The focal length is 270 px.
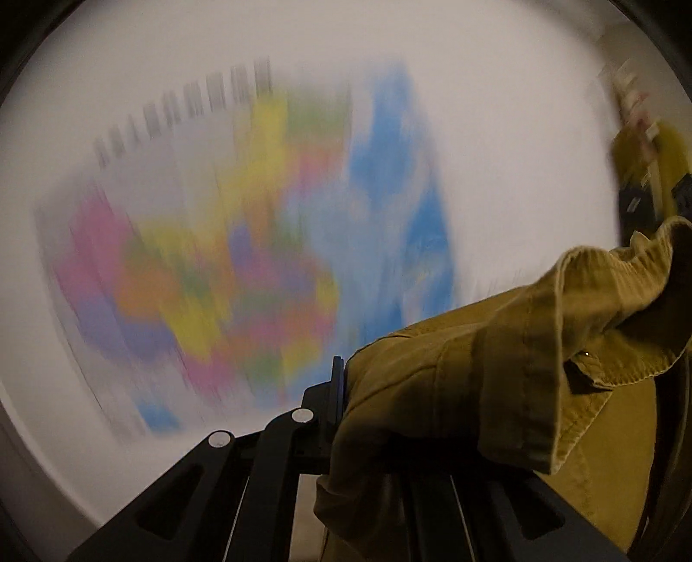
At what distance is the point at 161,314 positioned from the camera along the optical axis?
367mm

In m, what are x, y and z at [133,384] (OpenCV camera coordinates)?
(-0.426, 0.180, 0.379)

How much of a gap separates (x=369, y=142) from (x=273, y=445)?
427 millimetres

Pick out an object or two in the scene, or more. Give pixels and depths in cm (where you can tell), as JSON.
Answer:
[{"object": "mustard-yellow garment", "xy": [467, 384]}, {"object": "blurred colourful map poster", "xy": [242, 241], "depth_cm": 37.2}]

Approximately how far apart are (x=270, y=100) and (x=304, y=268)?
0.284 metres

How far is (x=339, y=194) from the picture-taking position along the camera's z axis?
386 millimetres

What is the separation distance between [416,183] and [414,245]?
0.347 ft

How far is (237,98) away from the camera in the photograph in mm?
315

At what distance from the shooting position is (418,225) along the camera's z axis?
16.76 inches

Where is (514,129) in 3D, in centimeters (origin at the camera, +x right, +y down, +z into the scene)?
(38.2, -37.4, 42.4)

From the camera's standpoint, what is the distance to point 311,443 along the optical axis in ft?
0.237

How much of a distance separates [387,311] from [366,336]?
0.057 m

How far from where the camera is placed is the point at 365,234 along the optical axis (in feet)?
1.345

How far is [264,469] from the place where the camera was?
0.055 meters

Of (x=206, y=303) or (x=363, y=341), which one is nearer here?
(x=206, y=303)

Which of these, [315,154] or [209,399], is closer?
[315,154]

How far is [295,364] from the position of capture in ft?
1.441
